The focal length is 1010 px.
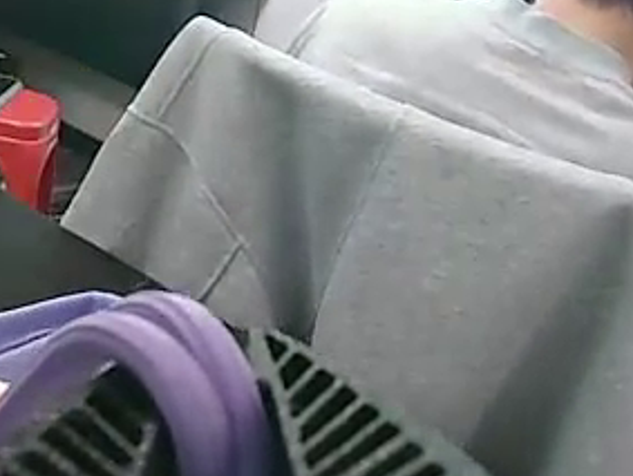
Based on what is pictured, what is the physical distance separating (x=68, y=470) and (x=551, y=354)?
81.5 cm

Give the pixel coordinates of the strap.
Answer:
(182,347)

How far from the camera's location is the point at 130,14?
2.495m

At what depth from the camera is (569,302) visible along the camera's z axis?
85.8 cm

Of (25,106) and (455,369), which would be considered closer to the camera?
(455,369)

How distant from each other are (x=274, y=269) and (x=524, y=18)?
322 mm

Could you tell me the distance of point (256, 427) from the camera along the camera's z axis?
4.63 inches

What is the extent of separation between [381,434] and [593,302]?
0.779 m

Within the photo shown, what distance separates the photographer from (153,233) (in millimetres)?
891

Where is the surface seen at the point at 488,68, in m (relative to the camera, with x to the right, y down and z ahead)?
(0.144, -0.142, 0.841)

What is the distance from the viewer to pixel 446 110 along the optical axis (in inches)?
33.10

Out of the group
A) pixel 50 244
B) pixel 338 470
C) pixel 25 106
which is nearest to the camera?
pixel 338 470

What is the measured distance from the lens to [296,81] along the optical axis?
0.839 metres

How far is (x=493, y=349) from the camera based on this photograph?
87.6 cm

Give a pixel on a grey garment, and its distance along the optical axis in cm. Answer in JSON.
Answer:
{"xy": [477, 242], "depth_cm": 83.5}

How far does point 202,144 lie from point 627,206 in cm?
35.4

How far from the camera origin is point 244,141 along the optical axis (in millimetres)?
862

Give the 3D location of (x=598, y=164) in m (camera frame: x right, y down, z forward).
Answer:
(0.229, -0.060, 0.828)

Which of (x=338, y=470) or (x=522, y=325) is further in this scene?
(x=522, y=325)
